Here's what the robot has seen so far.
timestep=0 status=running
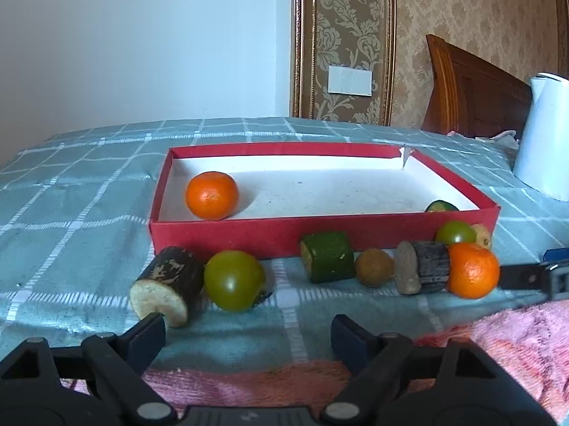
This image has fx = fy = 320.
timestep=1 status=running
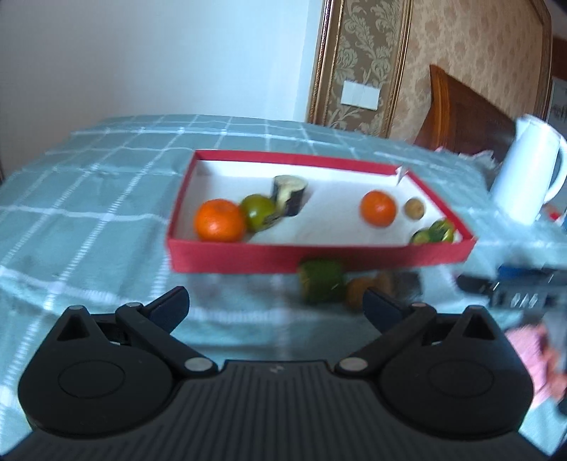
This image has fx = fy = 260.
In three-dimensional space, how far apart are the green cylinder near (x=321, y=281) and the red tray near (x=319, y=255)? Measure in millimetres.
26 mm
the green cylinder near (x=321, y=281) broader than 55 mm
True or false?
false
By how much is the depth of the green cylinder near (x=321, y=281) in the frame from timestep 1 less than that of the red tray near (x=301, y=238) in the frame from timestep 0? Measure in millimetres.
28 mm
